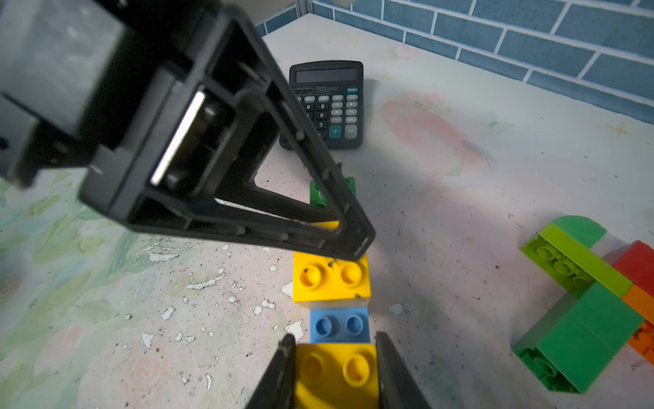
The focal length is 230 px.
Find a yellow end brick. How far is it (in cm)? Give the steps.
Location: (337, 378)
Edge pixels: (295, 376), (377, 376)
Apparent size = 377 - 295 = 82 px
Physical size ≈ 2.8 cm
Depth = focal length * physical size / apparent size = 230 * 2.8 / 82 = 7.9 cm
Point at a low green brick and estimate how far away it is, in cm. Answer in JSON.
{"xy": [562, 256], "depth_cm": 20.2}
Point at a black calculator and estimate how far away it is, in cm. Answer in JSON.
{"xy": [325, 82], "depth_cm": 36.9}
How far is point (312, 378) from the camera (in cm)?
7.8
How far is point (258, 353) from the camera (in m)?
0.205
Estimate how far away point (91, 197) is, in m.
0.068
